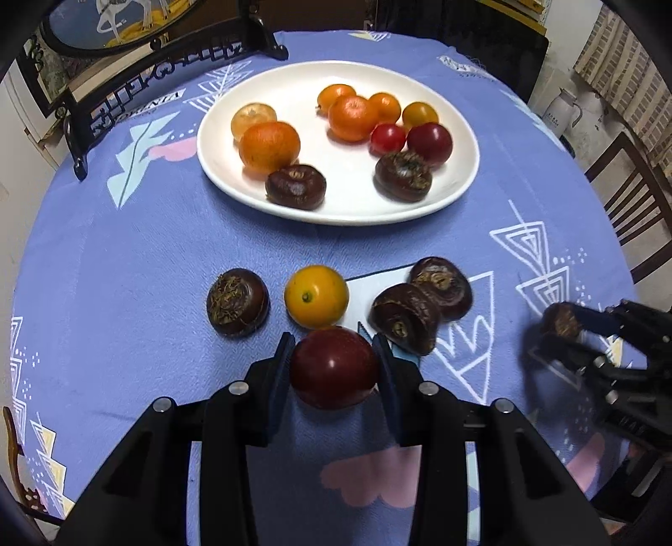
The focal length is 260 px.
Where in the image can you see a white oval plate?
[348, 209]

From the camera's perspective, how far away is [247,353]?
0.148 m

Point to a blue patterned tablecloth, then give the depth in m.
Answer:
[125,260], 0.169 m

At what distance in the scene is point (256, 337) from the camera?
152mm

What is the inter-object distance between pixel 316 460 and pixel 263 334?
0.281 feet

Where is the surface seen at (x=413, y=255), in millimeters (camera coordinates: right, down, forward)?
(58, -15, 178)

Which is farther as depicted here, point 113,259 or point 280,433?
point 113,259

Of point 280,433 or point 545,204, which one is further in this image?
point 545,204

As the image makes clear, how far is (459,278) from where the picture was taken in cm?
15.1

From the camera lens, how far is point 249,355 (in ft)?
0.484

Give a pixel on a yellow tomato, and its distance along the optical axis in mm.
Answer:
[316, 296], 131 mm

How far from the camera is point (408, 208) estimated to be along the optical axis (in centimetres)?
17.6

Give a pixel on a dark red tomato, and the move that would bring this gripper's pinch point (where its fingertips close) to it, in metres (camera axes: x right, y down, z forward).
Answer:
(334,368), offset (0.001, 0.000, -0.038)

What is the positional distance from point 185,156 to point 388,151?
0.654 feet

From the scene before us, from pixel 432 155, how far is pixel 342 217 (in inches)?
4.15

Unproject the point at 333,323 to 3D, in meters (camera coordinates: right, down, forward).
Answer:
(0.001, 0.026, 0.143)

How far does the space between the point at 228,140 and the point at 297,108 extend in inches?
3.38

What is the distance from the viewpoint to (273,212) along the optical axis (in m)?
0.146

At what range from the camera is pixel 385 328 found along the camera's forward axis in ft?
0.452

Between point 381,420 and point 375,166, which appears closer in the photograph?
point 381,420

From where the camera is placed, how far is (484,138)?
0.784ft
